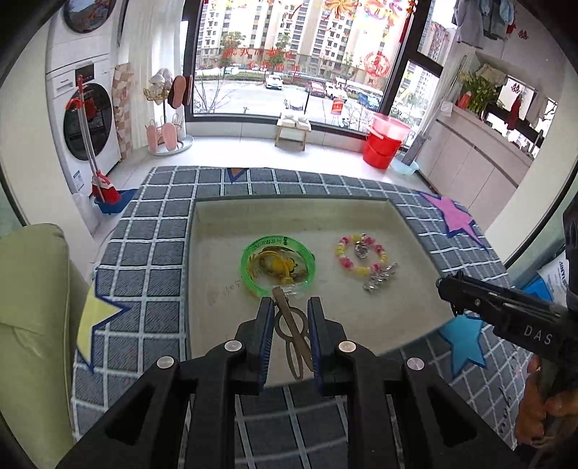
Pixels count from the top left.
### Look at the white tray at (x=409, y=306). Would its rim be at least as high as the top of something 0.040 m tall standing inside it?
No

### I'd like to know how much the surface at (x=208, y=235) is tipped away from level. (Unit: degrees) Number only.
2

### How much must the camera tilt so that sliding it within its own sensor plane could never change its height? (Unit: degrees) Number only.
45

